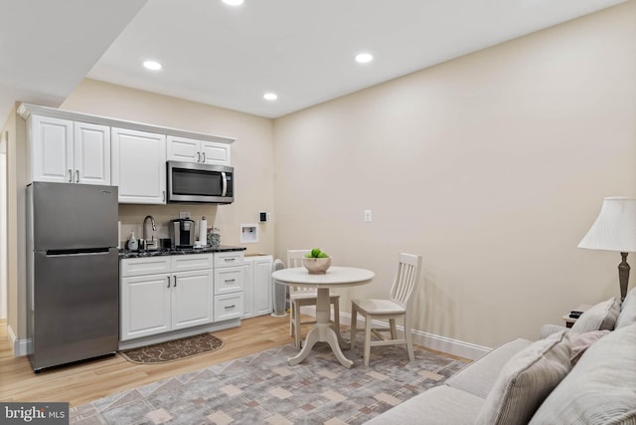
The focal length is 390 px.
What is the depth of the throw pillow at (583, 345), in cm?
149.8
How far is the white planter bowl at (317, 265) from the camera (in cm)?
334.8
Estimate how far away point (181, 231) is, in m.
4.340
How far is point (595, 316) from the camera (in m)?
1.788
